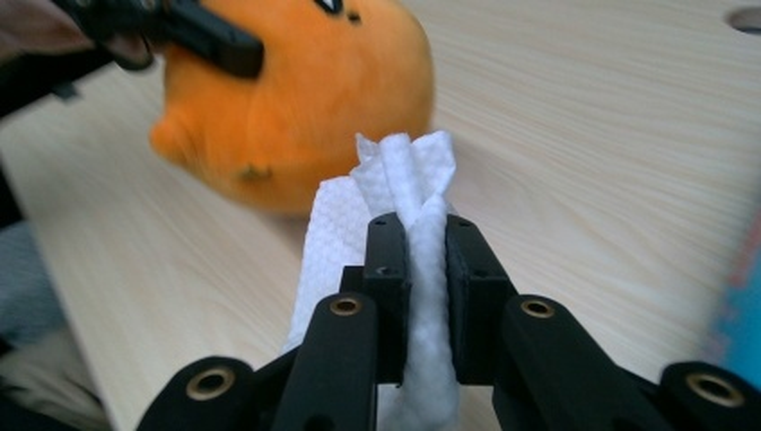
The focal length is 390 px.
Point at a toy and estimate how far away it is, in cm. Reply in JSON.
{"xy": [297, 99], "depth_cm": 17.5}
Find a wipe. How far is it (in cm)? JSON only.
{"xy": [408, 176], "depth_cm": 11.7}
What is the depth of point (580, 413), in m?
0.046
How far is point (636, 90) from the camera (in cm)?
28.5
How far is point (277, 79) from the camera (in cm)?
17.4
